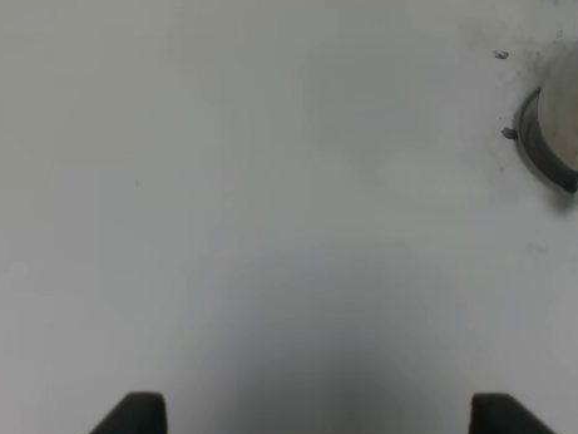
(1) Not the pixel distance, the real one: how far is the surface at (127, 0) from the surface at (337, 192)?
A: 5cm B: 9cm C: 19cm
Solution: C
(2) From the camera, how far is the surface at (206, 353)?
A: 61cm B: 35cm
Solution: B
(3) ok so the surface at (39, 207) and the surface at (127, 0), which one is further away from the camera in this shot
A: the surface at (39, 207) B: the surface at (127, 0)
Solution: B
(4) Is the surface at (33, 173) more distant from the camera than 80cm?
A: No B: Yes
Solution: A
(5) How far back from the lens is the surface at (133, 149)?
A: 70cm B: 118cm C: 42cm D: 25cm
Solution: C
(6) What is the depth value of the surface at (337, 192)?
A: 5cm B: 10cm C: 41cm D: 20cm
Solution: C
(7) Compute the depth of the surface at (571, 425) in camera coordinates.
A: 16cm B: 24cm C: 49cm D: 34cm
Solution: D
